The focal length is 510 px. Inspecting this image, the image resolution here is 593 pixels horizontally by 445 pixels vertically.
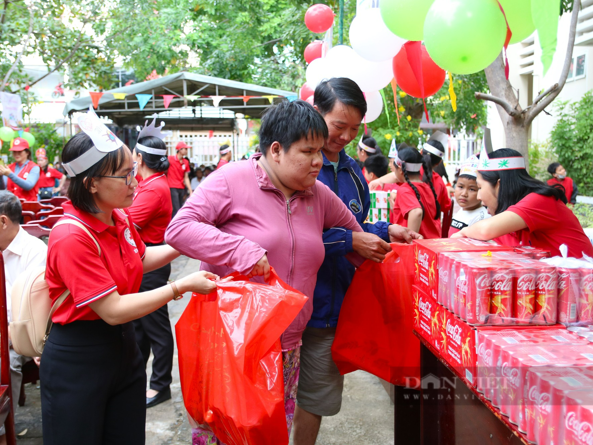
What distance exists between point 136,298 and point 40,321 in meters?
0.62

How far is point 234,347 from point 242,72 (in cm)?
1503

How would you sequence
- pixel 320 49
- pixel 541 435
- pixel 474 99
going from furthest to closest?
pixel 474 99 → pixel 320 49 → pixel 541 435

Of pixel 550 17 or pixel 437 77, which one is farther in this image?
pixel 437 77

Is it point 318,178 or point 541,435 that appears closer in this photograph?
point 541,435

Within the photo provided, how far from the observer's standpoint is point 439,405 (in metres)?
2.10

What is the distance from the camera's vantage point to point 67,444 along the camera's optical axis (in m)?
1.87

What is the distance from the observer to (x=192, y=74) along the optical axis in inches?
453

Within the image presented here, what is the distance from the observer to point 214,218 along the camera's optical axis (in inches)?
79.4

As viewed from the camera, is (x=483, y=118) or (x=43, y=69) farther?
(x=43, y=69)

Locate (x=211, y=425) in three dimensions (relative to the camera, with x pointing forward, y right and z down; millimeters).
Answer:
(1848, -308, 732)

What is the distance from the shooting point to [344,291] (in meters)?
2.52

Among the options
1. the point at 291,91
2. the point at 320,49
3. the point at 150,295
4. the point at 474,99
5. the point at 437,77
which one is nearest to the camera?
the point at 150,295

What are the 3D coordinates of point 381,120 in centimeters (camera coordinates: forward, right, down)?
(898, 152, -180)

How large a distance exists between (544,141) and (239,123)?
13653mm

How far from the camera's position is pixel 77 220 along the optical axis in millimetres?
1849

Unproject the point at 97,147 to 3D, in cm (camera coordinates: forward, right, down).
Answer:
(189, -73, -27)

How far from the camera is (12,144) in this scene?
7.81 m

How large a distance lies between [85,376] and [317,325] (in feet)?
3.28

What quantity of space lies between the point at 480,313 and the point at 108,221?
141cm

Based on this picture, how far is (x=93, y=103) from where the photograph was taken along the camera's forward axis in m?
10.9

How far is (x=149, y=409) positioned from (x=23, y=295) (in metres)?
1.80

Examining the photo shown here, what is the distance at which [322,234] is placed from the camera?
230cm
